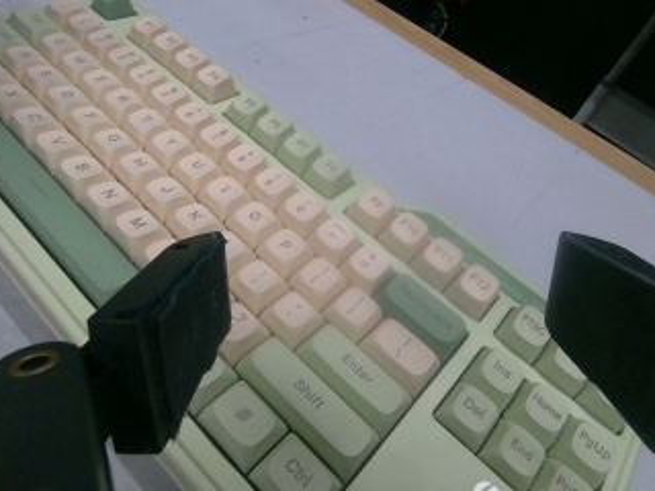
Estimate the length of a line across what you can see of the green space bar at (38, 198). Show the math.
Real size ≈ 1.7 cm
Edges: (20, 215), (56, 183)
Size in the image = sqrt((56 - 20)^2 + (215 - 183)^2) = 48 px
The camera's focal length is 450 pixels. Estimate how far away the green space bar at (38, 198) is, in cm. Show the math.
Depth = focal length * real size / size in the image = 450 * 1.7 / 48 = 15.9 cm
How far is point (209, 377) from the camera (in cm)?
13.9
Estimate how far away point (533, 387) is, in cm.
16.2
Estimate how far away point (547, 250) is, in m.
0.28
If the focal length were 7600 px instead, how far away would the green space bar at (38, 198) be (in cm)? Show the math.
Depth = focal length * real size / size in the image = 7600 * 1.7 / 48 = 269.2 cm
